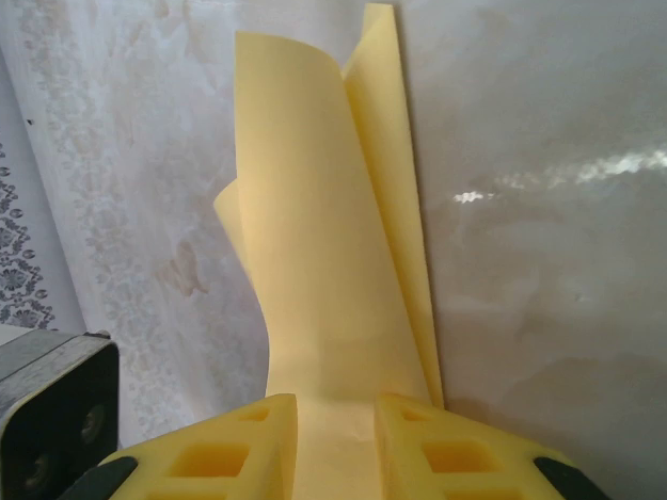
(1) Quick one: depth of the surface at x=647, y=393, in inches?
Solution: The surface at x=647, y=393 sits about 2.3 in away.
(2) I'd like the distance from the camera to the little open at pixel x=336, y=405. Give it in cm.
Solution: I'd say 10.1 cm.
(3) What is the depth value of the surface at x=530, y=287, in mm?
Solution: I'd estimate 69 mm.
